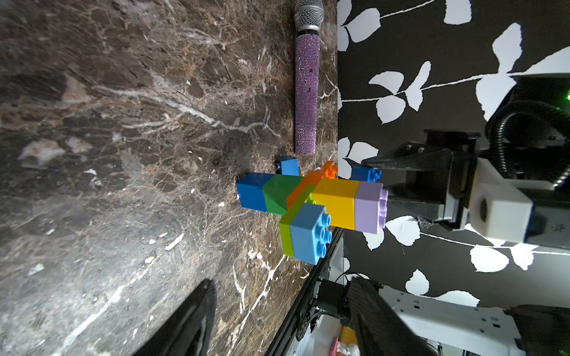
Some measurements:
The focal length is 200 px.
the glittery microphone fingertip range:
12 inches
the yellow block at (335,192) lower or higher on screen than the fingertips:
higher
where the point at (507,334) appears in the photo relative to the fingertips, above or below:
below
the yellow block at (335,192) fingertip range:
4 inches
